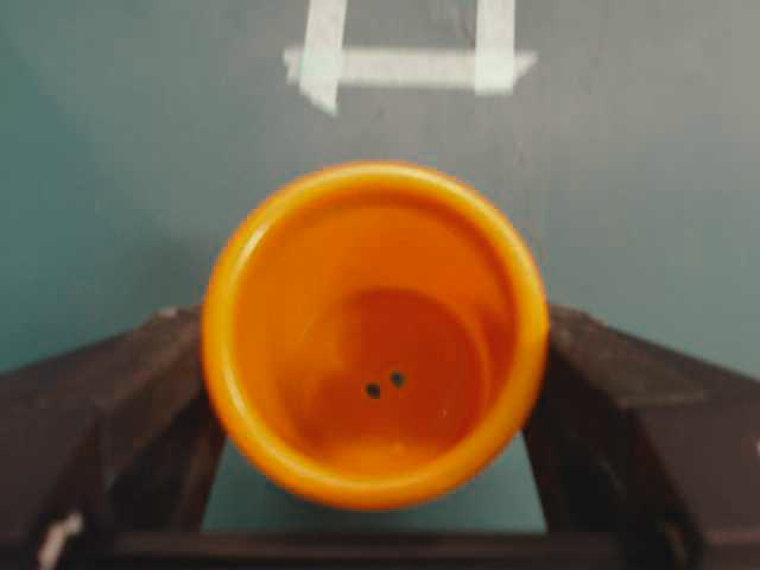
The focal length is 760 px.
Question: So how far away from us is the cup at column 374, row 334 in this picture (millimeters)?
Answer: 158 mm

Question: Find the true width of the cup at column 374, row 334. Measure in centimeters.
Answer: 5.4 cm

